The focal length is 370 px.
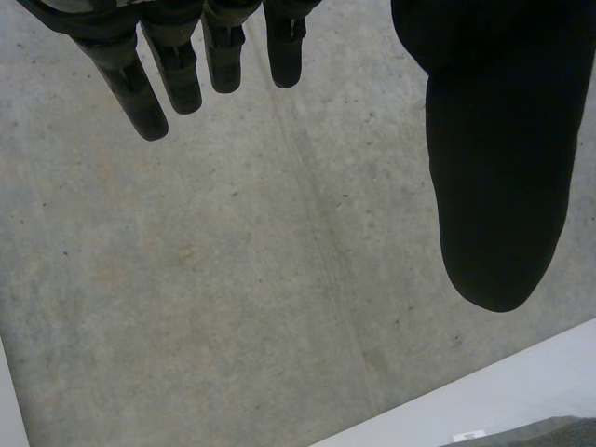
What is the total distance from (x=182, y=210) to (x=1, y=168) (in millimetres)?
309

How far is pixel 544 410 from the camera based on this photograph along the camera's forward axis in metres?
0.584

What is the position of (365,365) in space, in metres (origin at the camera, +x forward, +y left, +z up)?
(0.707, -0.129, -0.270)

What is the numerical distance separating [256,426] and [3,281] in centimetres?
50.0

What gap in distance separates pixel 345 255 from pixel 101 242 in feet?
1.465

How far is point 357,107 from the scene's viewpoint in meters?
0.760

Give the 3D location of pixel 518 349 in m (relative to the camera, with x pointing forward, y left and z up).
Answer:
(0.771, -0.467, -0.262)

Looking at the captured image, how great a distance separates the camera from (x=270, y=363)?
67.4 centimetres

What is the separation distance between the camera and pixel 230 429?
0.649 m

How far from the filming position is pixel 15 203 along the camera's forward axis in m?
0.621

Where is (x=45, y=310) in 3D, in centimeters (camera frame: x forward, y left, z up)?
(61.3, 42.9, -14.2)

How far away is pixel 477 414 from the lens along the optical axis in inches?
24.24

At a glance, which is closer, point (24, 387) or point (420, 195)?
point (24, 387)

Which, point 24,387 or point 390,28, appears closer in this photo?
point 24,387

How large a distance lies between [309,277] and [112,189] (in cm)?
39.6

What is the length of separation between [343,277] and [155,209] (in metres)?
0.376

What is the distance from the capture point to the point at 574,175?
0.843m

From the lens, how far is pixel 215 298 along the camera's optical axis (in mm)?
668

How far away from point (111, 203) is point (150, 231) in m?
0.084

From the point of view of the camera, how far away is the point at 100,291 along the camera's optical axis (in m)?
0.632
